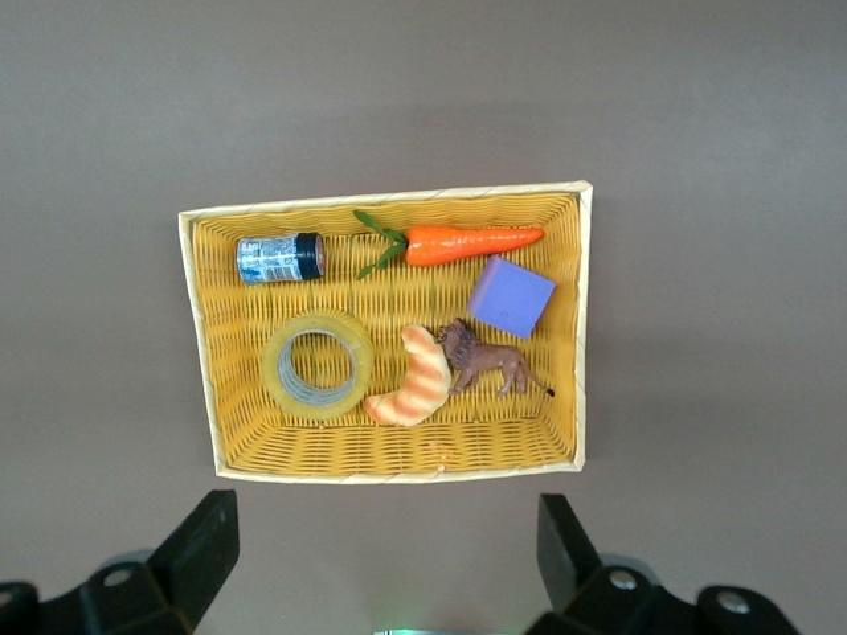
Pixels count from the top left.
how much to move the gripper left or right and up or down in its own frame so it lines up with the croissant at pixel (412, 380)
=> left 0.1 cm, down 4.9 cm
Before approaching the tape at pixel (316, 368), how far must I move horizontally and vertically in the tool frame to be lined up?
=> left 10.9 cm, down 4.3 cm
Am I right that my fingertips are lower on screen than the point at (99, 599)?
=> no
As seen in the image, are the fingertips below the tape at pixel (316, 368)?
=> yes
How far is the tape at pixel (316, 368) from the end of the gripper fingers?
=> 42.7 cm
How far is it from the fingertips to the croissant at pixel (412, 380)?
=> 38.2 cm
